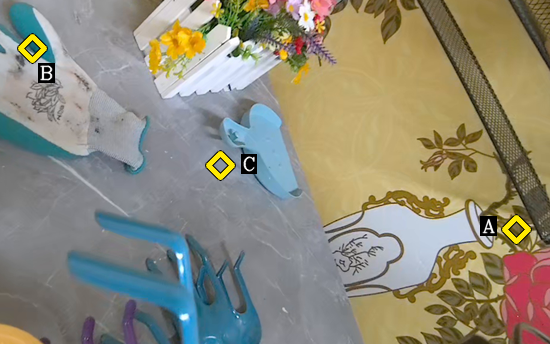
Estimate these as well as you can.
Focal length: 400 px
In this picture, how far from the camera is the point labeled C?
Around 20.7 inches

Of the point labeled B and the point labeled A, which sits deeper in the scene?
The point labeled A

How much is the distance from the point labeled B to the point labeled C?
Around 10.5 inches

